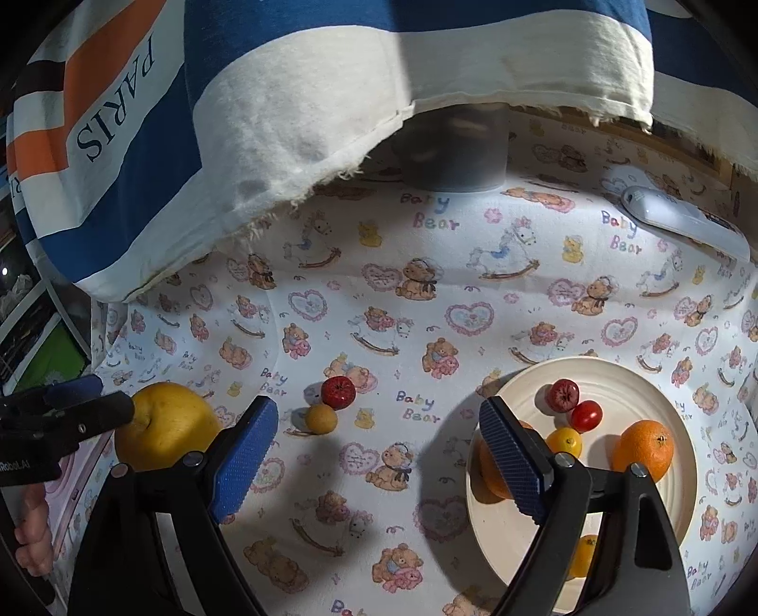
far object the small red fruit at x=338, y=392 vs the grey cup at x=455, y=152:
small red fruit
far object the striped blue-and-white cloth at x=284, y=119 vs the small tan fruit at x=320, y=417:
small tan fruit
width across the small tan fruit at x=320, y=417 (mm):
24
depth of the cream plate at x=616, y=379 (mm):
179
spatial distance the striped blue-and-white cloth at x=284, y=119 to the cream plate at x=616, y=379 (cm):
27.2
